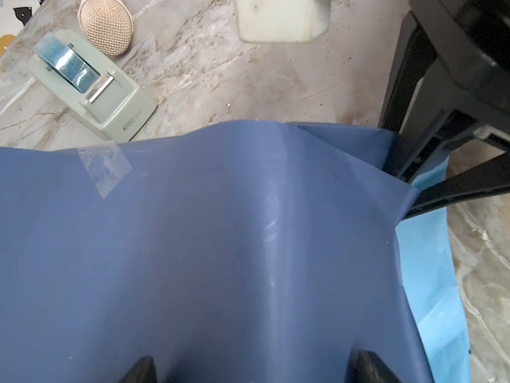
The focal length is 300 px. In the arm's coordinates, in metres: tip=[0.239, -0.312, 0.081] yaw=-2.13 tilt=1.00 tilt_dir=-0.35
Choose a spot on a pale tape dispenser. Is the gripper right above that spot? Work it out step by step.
Pale tape dispenser: pixel (70, 67)
Where the gripper would land: (255, 377)
Offset right in the image ≈ -0.162 m
Offset up in the image ≈ 0.211 m
Image right, in the arm's axes = (cos(yaw), sin(yaw)) = (cos(-2.13), sin(-2.13)) = (-0.531, -0.848)
Image up, in the arm's axes = (-sin(yaw), cos(yaw)) = (0.848, -0.531)
Move = offset right × image right + offset up × image up = -0.162 × (-0.531, -0.848) + 0.211 × (0.848, -0.531) = (0.265, 0.025) m
Goal = tip + move = (0.239, -0.312) + (0.265, 0.025) = (0.504, -0.287) m
Length of the move = √(0.265² + 0.025²) = 0.266 m
Lined up (within 0.02 m)? 0.266 ≥ 0.02, so no
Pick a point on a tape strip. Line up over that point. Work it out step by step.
Tape strip: pixel (106, 165)
Where the gripper would land: (255, 377)
Offset right in the image ≈ -0.073 m
Offset up in the image ≈ 0.086 m
Image right, in the arm's axes = (cos(yaw), sin(yaw)) = (cos(-2.13), sin(-2.13)) = (-0.531, -0.848)
Image up, in the arm's axes = (-sin(yaw), cos(yaw)) = (0.848, -0.531)
Move = offset right × image right + offset up × image up = -0.073 × (-0.531, -0.848) + 0.086 × (0.848, -0.531) = (0.112, 0.016) m
Goal = tip + move = (0.239, -0.312) + (0.112, 0.016) = (0.351, -0.296) m
Length of the move = √(0.112² + 0.016²) = 0.113 m
Lined up before moving (within 0.02 m)? 0.113 ≥ 0.02, so no
